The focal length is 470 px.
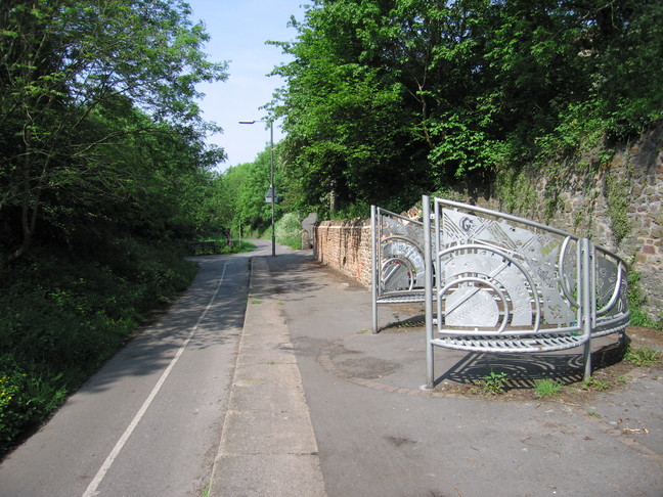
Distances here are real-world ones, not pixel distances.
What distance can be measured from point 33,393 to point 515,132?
11618 millimetres

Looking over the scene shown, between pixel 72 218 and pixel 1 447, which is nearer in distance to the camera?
pixel 1 447

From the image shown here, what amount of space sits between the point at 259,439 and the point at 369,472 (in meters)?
1.17

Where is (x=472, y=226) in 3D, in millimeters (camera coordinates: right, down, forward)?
(1523, -238, 5121)

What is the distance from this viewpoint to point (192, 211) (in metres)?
40.4

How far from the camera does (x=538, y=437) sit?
4.02 m

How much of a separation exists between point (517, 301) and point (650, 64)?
5679mm

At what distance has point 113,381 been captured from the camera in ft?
23.1

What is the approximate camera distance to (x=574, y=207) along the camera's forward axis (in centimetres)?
971

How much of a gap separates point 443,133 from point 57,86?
1021cm

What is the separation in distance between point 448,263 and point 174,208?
791 inches

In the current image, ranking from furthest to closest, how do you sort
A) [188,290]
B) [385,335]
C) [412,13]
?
1. [188,290]
2. [412,13]
3. [385,335]

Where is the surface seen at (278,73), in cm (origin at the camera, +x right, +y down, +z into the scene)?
(-222, -741, 1997)

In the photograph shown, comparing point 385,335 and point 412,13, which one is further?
point 412,13

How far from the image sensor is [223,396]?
6070mm

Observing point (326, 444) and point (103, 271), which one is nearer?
point (326, 444)

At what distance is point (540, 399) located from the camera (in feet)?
16.0

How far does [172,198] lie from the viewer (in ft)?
48.0

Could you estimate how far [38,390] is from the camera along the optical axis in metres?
6.02

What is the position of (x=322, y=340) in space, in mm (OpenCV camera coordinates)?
(-156, 1639, 8469)

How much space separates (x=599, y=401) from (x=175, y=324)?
30.7 ft

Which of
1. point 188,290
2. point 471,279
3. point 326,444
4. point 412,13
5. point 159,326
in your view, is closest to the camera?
point 326,444

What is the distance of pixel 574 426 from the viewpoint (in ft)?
13.7
